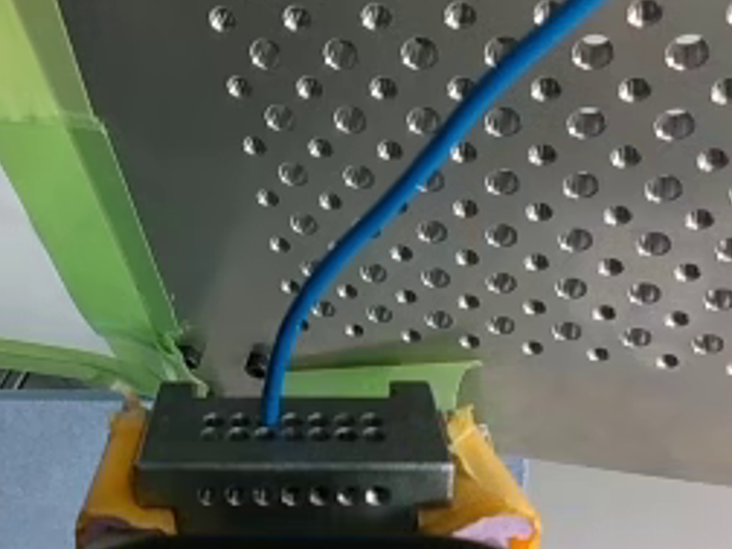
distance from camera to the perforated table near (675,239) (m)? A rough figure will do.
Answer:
around 0.25 metres
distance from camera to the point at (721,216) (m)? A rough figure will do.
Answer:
around 0.24 metres
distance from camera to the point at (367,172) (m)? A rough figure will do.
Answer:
around 0.26 metres
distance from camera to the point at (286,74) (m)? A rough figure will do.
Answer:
around 0.24 metres
